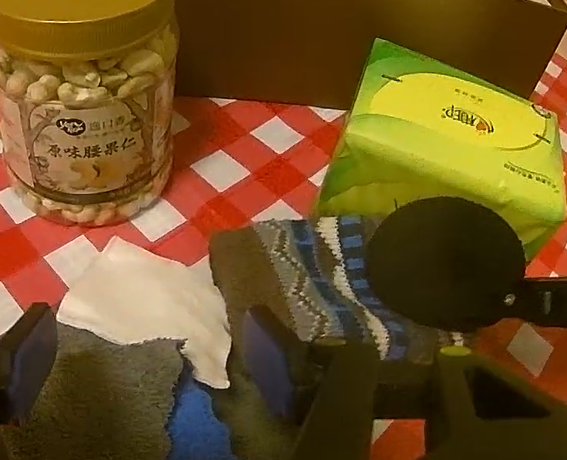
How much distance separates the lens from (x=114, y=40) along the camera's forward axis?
22.5 cm

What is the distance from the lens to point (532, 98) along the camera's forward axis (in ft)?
1.626

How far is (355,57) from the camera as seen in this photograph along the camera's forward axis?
0.380 m

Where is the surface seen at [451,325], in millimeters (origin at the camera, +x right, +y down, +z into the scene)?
(91, 51, 295)

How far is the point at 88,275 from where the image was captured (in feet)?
0.758

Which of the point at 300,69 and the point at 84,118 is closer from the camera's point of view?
the point at 84,118

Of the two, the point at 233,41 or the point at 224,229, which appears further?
the point at 233,41

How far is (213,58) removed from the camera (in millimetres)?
366

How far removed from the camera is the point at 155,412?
184 mm

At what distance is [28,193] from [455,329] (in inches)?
9.64

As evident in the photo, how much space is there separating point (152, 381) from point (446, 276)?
0.164 m

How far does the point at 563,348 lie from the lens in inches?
13.08

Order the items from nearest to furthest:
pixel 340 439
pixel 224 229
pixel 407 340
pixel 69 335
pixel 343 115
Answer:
pixel 340 439, pixel 69 335, pixel 407 340, pixel 224 229, pixel 343 115

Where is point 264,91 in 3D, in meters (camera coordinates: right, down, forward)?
(-0.012, -0.097, 0.398)

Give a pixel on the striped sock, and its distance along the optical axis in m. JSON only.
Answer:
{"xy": [309, 278], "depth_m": 0.283}

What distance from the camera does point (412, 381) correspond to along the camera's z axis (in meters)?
0.094

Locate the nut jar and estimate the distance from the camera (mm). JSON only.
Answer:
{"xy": [79, 90], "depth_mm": 237}

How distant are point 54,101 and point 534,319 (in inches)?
9.25

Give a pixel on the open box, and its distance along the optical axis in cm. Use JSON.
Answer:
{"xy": [367, 28], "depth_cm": 36.0}

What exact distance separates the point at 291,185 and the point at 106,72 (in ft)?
0.508
